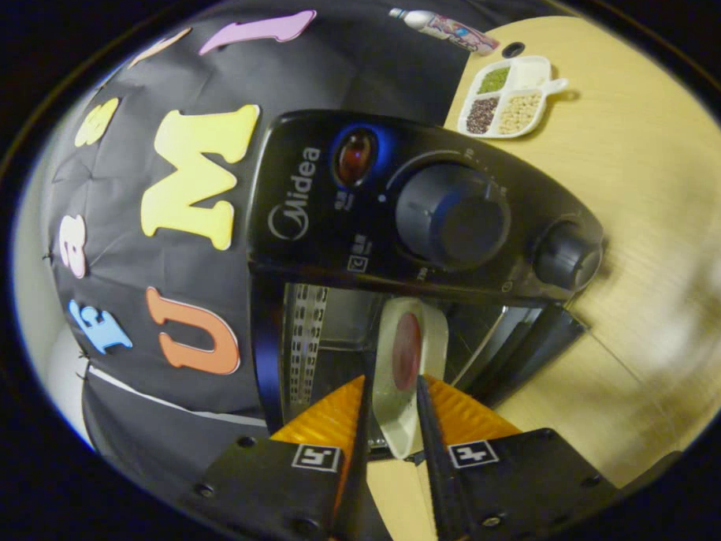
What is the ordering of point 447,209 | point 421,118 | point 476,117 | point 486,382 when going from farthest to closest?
point 421,118
point 476,117
point 486,382
point 447,209

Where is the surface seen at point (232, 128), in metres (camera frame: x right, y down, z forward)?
(-0.296, -0.360, 0.427)

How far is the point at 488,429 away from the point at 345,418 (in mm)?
59

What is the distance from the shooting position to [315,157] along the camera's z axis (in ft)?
0.222

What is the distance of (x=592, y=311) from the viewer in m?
0.119

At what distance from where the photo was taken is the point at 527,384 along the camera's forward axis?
0.513ft

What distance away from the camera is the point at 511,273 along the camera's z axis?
99mm

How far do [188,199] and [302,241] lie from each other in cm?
56.6

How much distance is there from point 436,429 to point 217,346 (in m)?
0.712

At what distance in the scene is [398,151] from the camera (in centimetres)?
6.8

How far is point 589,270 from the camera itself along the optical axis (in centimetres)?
8.6

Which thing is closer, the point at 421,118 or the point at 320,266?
the point at 320,266

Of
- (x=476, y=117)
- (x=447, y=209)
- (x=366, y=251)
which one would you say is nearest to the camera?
(x=447, y=209)

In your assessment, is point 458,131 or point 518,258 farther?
point 458,131

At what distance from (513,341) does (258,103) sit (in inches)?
25.72

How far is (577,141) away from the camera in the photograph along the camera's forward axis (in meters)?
0.127

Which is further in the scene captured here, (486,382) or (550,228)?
(486,382)

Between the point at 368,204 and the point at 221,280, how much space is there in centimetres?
57.7

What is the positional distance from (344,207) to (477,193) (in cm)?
4.0

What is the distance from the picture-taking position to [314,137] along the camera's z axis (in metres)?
0.065

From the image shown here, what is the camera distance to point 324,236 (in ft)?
0.263

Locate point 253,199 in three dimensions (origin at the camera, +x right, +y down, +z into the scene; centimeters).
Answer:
(-3.4, -2.5, 7.2)

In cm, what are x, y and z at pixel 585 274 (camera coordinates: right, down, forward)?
(10.6, 0.1, 8.5)
